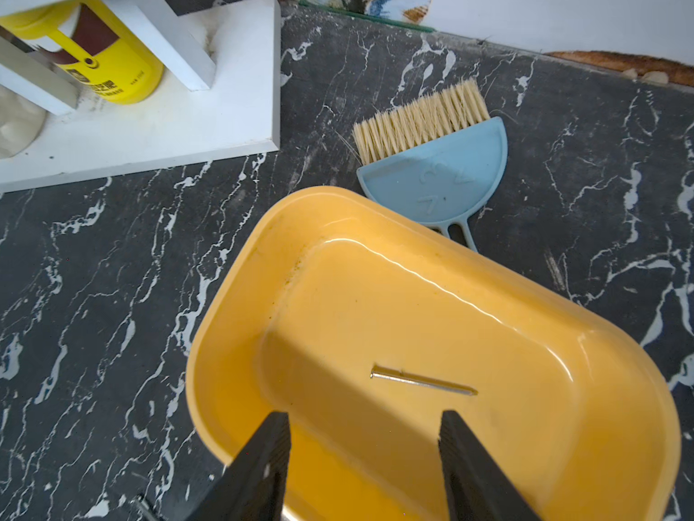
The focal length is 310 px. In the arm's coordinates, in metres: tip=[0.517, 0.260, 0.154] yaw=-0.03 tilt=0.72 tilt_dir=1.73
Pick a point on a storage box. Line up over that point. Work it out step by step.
Storage box: pixel (234, 278)
Going straight down, the gripper lands at: (395, 373)
Offset right in the picture ~ -0.098 m
Offset up in the picture ~ 0.057 m
Picture right, in the arm's axes = (cos(yaw), sin(yaw)) = (cos(-0.03), sin(-0.03)) = (1.000, -0.030)
Picture up, in the arm's axes = (-sin(yaw), cos(yaw)) = (0.030, 1.000)
Move = offset right * picture right + offset up * picture up = -0.098 * (1.000, -0.030) + 0.057 * (0.030, 1.000) = (-0.096, 0.060) m
Target = tip + move = (0.517, 0.260) + (-0.096, 0.060) = (0.421, 0.320) m
Length of the move = sqrt((-0.096)**2 + 0.060**2) = 0.113 m
Lined up to begin with (within 0.02 m)? 0.113 >= 0.02, so no
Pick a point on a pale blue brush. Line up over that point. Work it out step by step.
Pale blue brush: pixel (431, 165)
Going straight down, the gripper lands at: (395, 373)
Offset right in the picture ~ 0.031 m
Offset up in the picture ~ 0.152 m
Picture right, in the arm's axes = (cos(yaw), sin(yaw)) = (cos(-0.03), sin(-0.03)) = (1.000, -0.030)
Picture up, in the arm's axes = (-sin(yaw), cos(yaw)) = (0.030, 1.000)
Move = offset right * picture right + offset up * picture up = 0.031 * (1.000, -0.030) + 0.152 * (0.030, 1.000) = (0.036, 0.151) m
Target = tip + move = (0.517, 0.260) + (0.036, 0.151) = (0.553, 0.411) m
Length of the move = sqrt(0.036**2 + 0.151**2) = 0.155 m
Lined up to begin with (within 0.02 m)? 0.155 >= 0.02, so no
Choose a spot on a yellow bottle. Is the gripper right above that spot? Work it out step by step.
Yellow bottle: pixel (101, 56)
Going straight down, the gripper lands at: (395, 373)
Offset right in the picture ~ -0.234 m
Offset up in the picture ~ 0.231 m
Picture right, in the arm's axes = (cos(yaw), sin(yaw)) = (cos(-0.03), sin(-0.03)) = (1.000, -0.030)
Picture up, in the arm's axes = (-sin(yaw), cos(yaw)) = (0.030, 1.000)
Move = offset right * picture right + offset up * picture up = -0.234 * (1.000, -0.030) + 0.231 * (0.030, 1.000) = (-0.227, 0.238) m
Target = tip + move = (0.517, 0.260) + (-0.227, 0.238) = (0.290, 0.498) m
Length of the move = sqrt((-0.227)**2 + 0.238**2) = 0.329 m
Lined up (within 0.02 m)? 0.329 >= 0.02, so no
